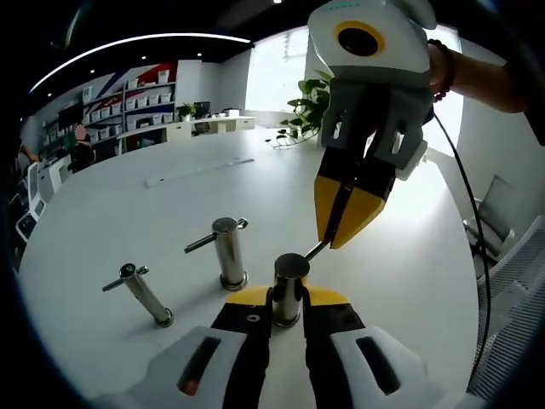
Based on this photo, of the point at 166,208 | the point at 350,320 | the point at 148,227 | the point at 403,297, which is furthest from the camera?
the point at 166,208

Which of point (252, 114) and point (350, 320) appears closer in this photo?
point (350, 320)

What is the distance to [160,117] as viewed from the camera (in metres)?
3.418

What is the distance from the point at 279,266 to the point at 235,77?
5.208 metres

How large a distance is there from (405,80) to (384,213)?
25.9cm

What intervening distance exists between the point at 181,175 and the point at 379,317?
1.425ft

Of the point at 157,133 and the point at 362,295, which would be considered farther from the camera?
the point at 157,133

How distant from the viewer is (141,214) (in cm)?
22.2

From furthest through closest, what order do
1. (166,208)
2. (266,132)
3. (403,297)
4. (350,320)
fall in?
(266,132), (166,208), (403,297), (350,320)

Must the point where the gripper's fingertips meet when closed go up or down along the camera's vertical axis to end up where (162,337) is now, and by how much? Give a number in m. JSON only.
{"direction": "down", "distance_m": 0.043}

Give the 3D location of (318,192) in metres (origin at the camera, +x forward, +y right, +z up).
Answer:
(0.124, 0.025, 0.011)

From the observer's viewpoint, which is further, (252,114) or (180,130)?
(252,114)

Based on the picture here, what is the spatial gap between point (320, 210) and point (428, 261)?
20.2cm

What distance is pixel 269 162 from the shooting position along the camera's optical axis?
0.476 m

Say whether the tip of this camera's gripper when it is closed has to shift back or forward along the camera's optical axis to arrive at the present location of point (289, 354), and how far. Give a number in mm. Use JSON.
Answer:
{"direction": "back", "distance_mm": 17}

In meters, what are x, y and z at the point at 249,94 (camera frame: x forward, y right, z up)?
(3.654, -0.815, 2.703)

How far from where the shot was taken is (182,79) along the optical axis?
3.446 m

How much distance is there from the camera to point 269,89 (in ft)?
10.510

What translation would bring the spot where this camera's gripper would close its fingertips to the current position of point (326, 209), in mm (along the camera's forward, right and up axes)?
(5, 26, 57)

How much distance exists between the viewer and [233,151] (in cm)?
56.7

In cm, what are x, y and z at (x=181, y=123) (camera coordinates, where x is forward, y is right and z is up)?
(219.4, -152.6, 126.8)

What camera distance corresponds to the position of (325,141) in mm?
123

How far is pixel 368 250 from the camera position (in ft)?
0.672

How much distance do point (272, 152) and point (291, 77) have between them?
3.125 meters

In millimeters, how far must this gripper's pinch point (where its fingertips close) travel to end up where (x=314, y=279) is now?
56

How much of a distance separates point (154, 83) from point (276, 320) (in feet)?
17.604

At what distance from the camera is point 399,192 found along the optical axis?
0.393 m
